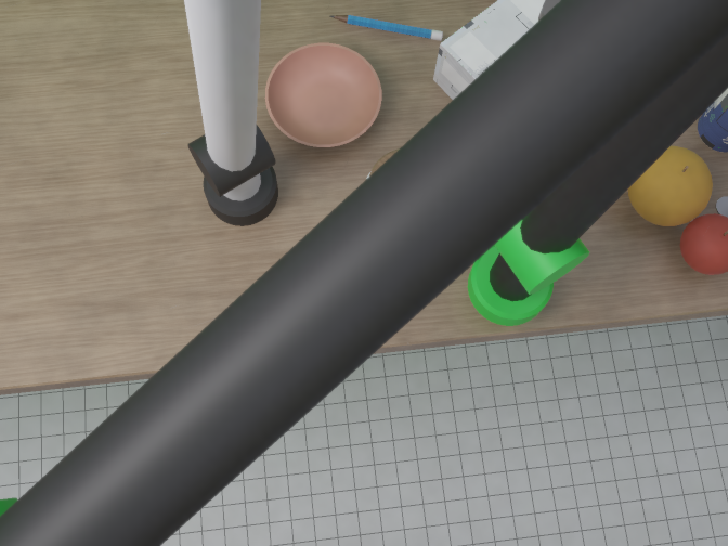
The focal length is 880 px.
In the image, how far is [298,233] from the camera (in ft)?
2.977

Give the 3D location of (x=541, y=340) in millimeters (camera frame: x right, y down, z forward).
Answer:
(341, 130, 1691)

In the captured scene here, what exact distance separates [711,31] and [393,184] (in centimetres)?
11.6

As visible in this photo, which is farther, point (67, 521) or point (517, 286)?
point (517, 286)

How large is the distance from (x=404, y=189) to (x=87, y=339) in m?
0.652

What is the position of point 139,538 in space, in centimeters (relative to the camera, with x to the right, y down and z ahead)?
(-7.8, 9.2, 30.6)

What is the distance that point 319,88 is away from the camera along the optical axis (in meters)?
0.952

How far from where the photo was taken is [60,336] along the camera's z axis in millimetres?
870

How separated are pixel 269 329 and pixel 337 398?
4.501 ft

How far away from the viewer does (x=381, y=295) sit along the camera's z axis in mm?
292

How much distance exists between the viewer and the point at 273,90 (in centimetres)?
93.2

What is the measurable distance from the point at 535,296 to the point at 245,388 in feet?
1.968

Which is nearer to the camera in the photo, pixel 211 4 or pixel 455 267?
pixel 455 267

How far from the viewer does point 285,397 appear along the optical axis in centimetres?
29.8

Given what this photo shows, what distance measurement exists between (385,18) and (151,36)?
0.259m

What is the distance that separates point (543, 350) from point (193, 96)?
966 millimetres

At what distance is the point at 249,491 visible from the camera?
5.234ft

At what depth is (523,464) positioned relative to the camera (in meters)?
1.621

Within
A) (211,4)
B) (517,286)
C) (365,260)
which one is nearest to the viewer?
(365,260)

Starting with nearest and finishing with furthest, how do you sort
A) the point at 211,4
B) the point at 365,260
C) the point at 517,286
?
the point at 365,260 < the point at 211,4 < the point at 517,286

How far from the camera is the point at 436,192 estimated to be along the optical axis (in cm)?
28.8

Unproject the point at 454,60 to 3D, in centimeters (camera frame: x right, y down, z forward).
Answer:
(9.2, -21.6, 89.2)
